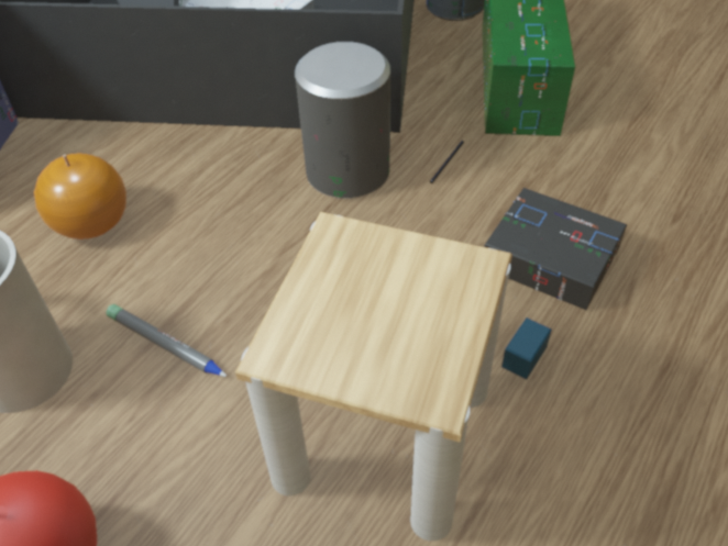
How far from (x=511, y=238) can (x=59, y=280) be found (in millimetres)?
353

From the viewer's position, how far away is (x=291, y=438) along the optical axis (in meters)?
0.42

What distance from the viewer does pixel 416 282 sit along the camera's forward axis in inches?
16.08

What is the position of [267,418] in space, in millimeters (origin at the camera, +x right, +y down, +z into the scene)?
(-51, 77, 397)

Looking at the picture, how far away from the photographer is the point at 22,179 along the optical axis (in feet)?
2.21

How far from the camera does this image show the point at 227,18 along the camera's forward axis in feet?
2.07

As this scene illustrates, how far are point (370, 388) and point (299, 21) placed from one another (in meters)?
0.38

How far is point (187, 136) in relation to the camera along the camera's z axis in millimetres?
708

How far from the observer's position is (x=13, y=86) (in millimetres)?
706

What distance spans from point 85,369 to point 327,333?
23.5cm

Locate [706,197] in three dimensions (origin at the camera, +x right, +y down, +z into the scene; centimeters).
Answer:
(28.7, -6.3, 63.6)

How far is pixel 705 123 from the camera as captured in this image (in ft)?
2.30

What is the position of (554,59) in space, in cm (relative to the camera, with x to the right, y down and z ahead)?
(16.2, -18.1, 64.5)

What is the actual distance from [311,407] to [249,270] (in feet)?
0.45

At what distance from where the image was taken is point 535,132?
2.270 ft

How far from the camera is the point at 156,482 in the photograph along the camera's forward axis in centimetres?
47.5
